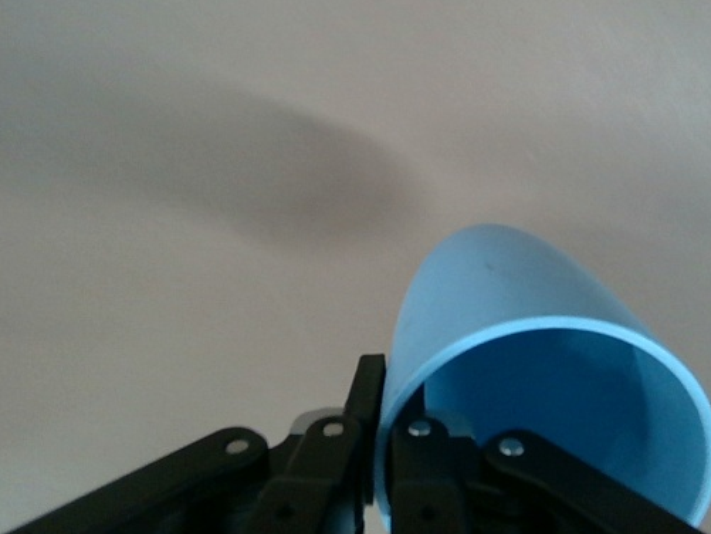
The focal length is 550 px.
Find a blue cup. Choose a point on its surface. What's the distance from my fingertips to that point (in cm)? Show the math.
Where the fingertips would meet: pixel (390, 410), depth: about 16.4 cm
Blue cup: pixel (601, 384), depth: about 17.0 cm
Forward = object depth - fingertip depth = 17.0 - 16.4 = 0.6 cm
Right of the fingertips: about 6.5 cm
Down from the fingertips: about -0.6 cm
Distance = sqrt(forward^2 + right^2 + down^2) = sqrt(0.6^2 + 6.5^2 + (-0.6)^2) = 6.6 cm
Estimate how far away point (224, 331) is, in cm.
33.3
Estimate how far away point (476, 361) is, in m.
0.205
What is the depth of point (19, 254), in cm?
31.2
